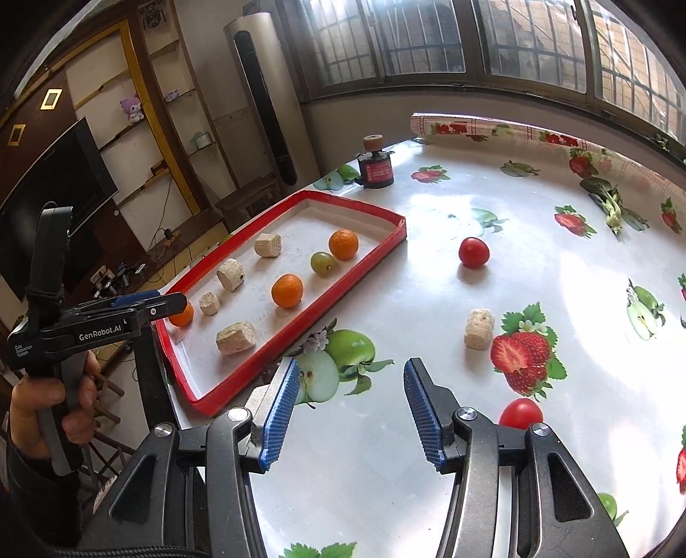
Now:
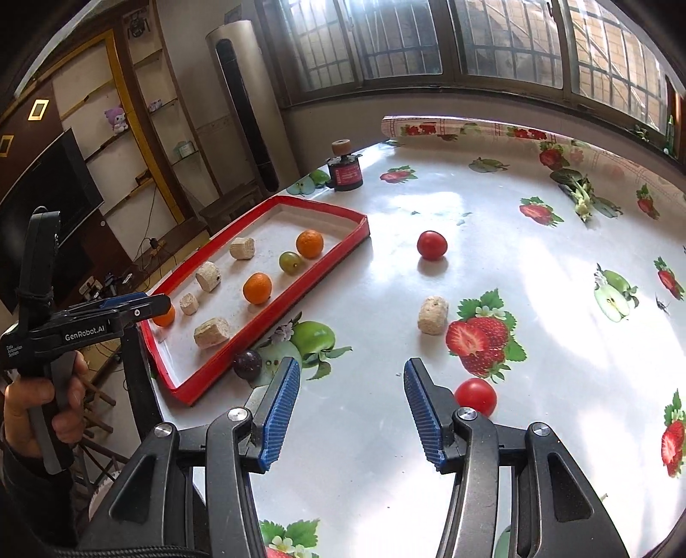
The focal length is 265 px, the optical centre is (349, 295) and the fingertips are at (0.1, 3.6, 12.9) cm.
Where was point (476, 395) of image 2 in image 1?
[524, 416]
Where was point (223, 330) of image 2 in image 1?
[249, 336]
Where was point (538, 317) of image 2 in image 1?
[577, 334]
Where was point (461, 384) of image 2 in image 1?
[509, 404]
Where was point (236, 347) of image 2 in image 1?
[265, 357]
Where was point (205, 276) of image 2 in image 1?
[228, 274]
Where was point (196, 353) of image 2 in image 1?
[218, 358]
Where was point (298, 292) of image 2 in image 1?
[333, 297]
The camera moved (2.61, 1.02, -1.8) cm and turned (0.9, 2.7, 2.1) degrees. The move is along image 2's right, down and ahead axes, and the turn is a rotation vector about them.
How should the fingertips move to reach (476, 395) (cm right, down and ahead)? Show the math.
Same point in image 1: (524, 416)
Lens distortion: too large to triangulate
Estimated depth ≈ 15.2 cm
Right of the camera ≈ 8.4 cm
Down from the camera ≈ 6.6 cm
Offset = (right, down, depth) - fingertips = (8.4, 6.6, 15.2) - (0.1, 3.6, 12.9) = (8.3, 3.0, 2.3) cm
Between the fingers? no
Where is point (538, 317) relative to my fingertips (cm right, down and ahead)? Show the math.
Same point in image 1: (577, 334)
Lens distortion: too large to triangulate
Estimated depth ≈ 20.4 cm
Right of the camera ≈ 17.9 cm
Down from the camera ≈ 2.1 cm
Offset = (right, down, depth) - fingertips = (17.9, 2.1, 20.4) - (0.1, 3.6, 12.9) = (17.8, -1.5, 7.5) cm
Between the fingers? no
